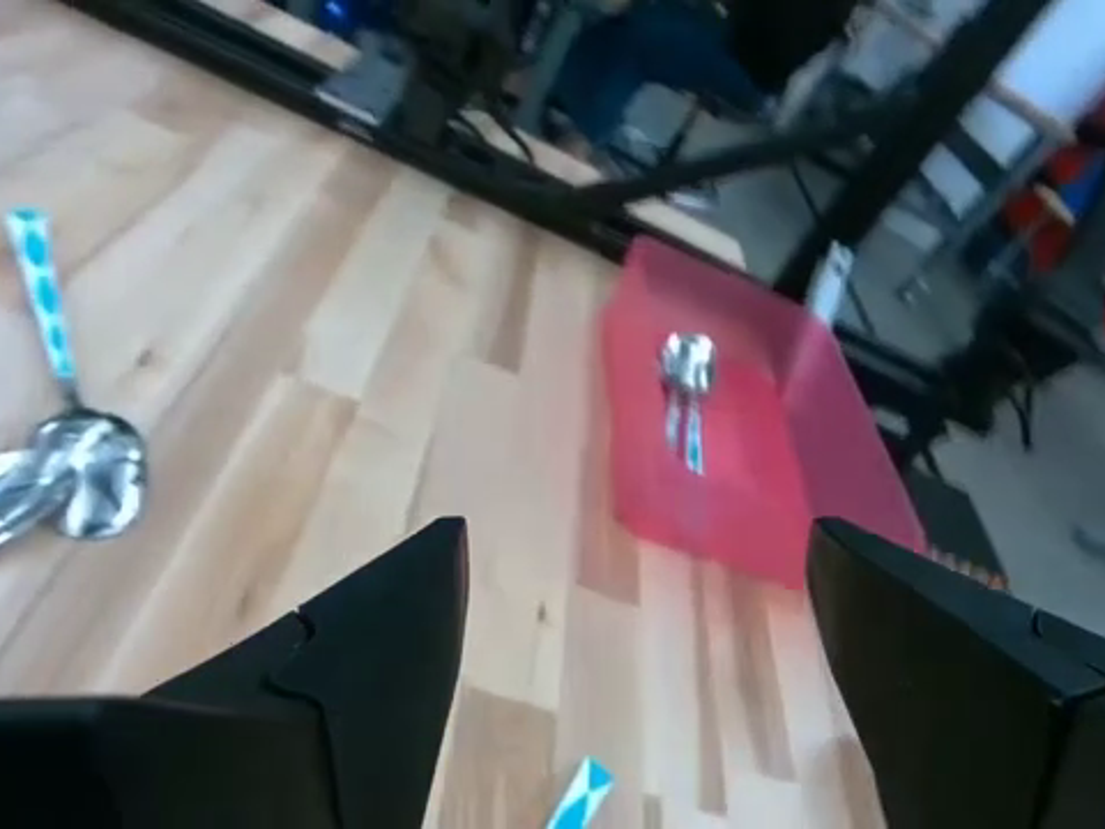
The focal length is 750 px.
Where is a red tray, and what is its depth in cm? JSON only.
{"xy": [797, 464], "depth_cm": 58.1}
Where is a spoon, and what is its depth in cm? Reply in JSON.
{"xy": [90, 440], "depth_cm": 30.7}
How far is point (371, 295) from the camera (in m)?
0.48
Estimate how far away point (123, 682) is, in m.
0.26
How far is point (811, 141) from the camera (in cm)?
60.8
